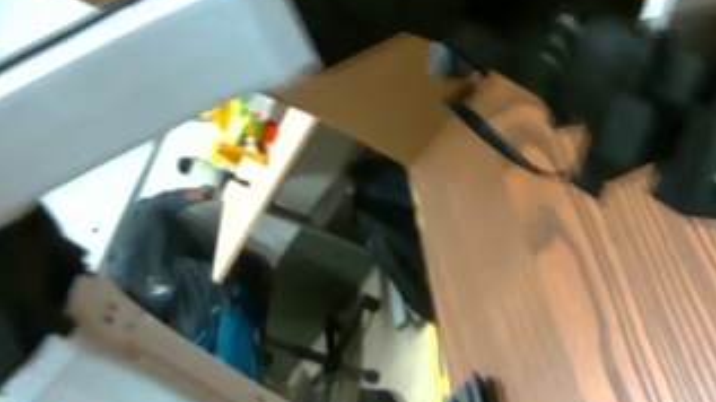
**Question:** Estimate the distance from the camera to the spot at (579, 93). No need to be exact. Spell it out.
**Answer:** Twenty-eight centimetres.

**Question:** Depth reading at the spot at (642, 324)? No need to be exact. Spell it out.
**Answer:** Forty-nine centimetres.

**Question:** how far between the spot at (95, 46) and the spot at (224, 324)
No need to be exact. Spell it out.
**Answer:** Two hundred twenty-three centimetres.

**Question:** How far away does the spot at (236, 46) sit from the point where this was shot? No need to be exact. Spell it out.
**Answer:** Twenty-nine centimetres.

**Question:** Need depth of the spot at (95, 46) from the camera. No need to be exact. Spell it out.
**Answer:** Twenty-nine centimetres.

